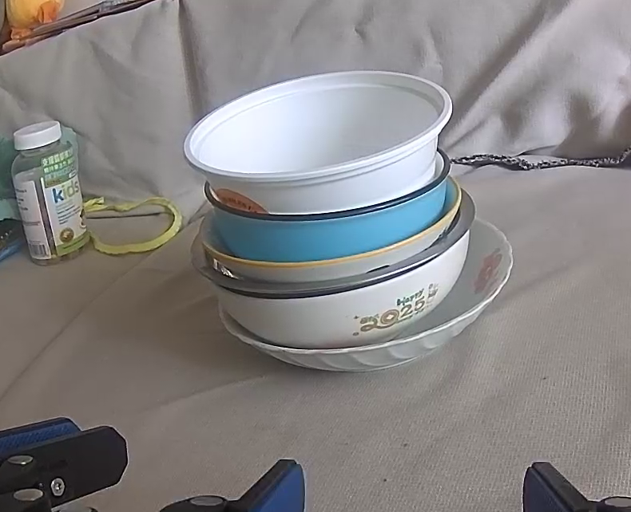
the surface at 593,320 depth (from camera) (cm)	33.6
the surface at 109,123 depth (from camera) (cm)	81.9
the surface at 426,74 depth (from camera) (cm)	66.8
